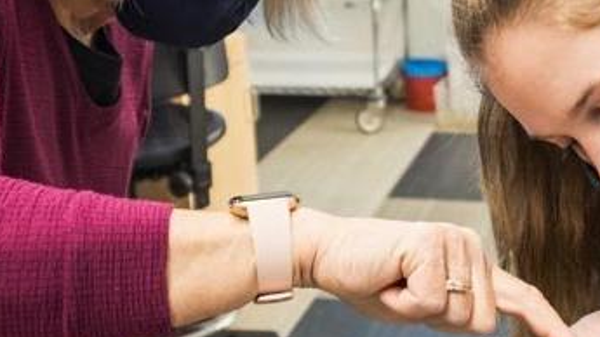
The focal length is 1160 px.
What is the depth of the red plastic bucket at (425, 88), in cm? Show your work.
Opposite edges: (424, 57), (424, 113)
Actual span: about 24.7 cm
Span in the image = 113 - 57 = 56 px
Distance = focal length * actual span / span in the image = 1160 * 24.7 / 56 = 511.6 cm
